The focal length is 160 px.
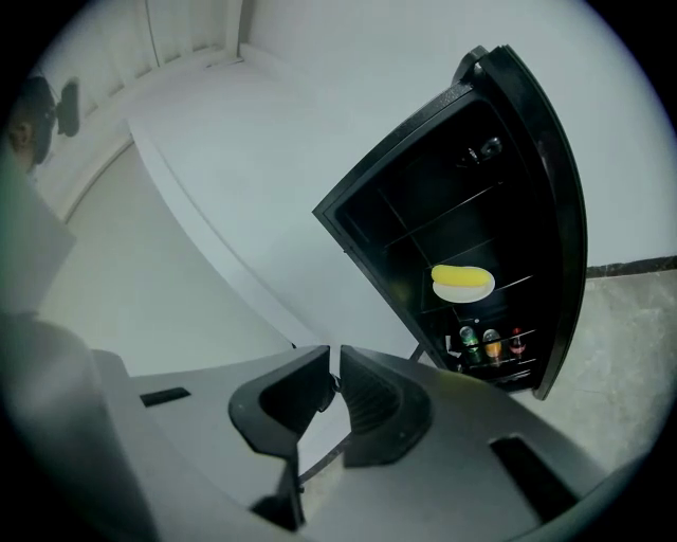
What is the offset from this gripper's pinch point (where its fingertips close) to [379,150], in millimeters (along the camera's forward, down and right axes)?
(104, -239, 70)

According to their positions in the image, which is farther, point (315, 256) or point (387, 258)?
point (315, 256)

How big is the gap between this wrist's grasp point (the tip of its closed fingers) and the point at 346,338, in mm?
736

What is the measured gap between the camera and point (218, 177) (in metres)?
0.552

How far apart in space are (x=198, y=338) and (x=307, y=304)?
22.61 inches

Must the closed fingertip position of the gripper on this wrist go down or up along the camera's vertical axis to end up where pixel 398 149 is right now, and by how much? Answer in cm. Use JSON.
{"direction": "up", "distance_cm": 23.5}

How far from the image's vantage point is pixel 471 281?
332 millimetres

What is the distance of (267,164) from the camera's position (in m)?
0.608

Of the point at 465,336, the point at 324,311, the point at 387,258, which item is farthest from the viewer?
the point at 324,311

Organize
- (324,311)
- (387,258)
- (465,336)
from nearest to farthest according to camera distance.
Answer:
(387,258) < (465,336) < (324,311)

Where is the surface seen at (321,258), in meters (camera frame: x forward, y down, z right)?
(0.720, -0.055, -0.080)

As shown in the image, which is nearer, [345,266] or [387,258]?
[387,258]

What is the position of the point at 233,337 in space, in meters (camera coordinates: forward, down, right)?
(0.662, 0.321, -0.511)

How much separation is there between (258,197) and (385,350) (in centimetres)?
103.6

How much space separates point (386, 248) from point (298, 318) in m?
0.509

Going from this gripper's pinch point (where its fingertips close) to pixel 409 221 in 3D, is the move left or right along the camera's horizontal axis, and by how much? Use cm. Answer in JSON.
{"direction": "right", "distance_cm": 24.9}

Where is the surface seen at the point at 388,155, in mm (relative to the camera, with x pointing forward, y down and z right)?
(208, -178, 77)

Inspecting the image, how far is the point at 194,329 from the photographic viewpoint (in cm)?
58.7

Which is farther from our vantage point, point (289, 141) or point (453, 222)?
point (289, 141)

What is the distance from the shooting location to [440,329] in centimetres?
47.1

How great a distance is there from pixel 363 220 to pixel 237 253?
1.774ft

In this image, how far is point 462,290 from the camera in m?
0.346

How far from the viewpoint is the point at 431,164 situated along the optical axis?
38.3 cm

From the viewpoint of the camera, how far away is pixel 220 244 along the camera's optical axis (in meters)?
0.582

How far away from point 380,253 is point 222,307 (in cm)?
73.3

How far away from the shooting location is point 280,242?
66.0cm

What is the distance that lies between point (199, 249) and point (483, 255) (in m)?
1.100
